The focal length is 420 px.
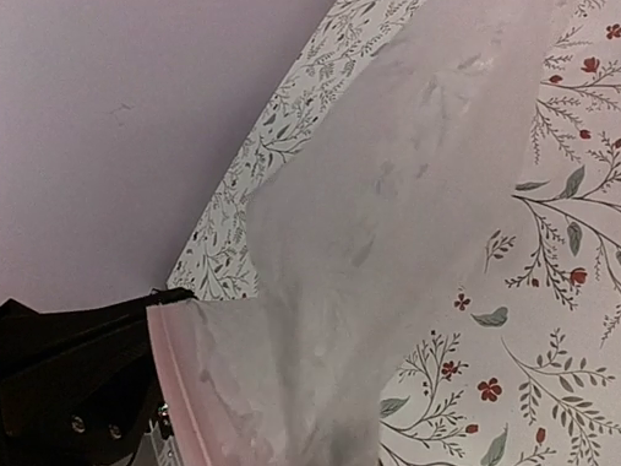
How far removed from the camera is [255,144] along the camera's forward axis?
653 millimetres

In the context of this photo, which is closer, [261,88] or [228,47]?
[228,47]

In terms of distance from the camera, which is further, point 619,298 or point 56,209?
point 56,209

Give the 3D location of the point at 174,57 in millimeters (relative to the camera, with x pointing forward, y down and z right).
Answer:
(627, -289, -229)

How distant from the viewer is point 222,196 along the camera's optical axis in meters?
0.67

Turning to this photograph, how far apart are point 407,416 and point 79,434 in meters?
0.23

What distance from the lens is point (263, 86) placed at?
2.360 feet

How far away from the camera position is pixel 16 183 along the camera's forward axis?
584 mm

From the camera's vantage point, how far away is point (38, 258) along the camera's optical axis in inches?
25.59

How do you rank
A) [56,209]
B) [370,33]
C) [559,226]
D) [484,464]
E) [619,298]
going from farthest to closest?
[56,209] → [370,33] → [559,226] → [484,464] → [619,298]

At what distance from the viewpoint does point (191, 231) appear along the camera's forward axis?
772 mm

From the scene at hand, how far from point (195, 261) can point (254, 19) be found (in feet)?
1.40

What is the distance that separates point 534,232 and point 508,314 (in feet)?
0.20

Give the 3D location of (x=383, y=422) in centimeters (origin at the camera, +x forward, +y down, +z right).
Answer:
(29.9, 14.8, 5.5)

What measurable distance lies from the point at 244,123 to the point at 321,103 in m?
0.23

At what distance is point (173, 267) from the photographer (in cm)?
73.3

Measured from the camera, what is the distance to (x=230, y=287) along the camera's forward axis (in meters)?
0.55

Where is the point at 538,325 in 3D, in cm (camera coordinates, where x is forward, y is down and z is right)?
(23.6, 6.1, 14.5)

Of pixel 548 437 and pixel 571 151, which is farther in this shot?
pixel 571 151

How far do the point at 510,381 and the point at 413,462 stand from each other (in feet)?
0.31

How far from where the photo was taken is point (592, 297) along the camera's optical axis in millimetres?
213

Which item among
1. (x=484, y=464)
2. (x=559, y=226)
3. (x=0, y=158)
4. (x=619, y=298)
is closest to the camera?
(x=619, y=298)

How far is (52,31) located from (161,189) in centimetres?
33.7
